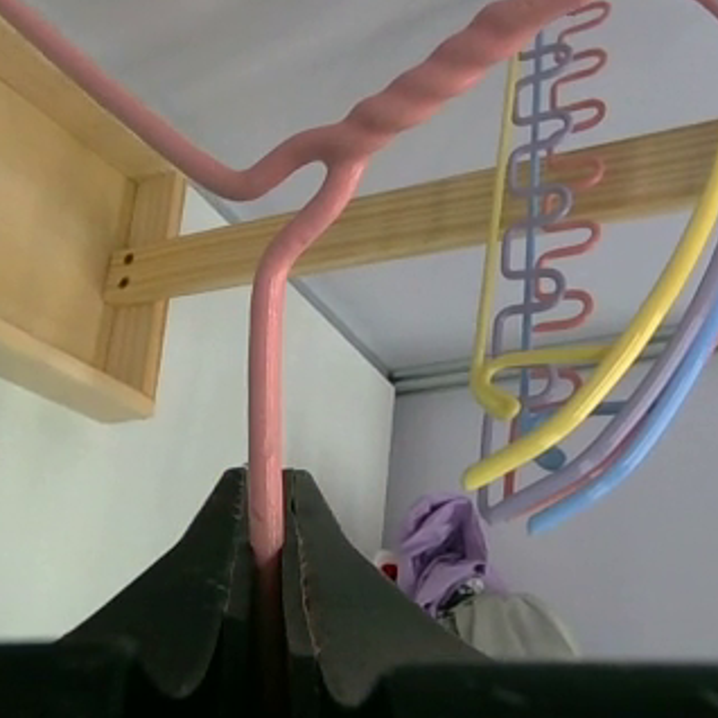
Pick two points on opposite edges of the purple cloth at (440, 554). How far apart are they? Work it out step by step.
Actual size ~ 10.2 cm
Opposite edges: (421, 497), (455, 598)
Size in the image = sqrt((455 - 421)**2 + (598 - 497)**2) = 107 px
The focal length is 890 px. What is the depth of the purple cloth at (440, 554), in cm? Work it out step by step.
Depth = focal length * actual size / size in the image = 890 * 10.2 / 107 = 84.8 cm
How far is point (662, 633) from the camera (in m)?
0.929
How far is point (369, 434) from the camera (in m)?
1.112
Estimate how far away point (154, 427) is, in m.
0.770
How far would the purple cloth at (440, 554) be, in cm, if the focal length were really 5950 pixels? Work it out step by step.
Depth = focal length * actual size / size in the image = 5950 * 10.2 / 107 = 567.2 cm
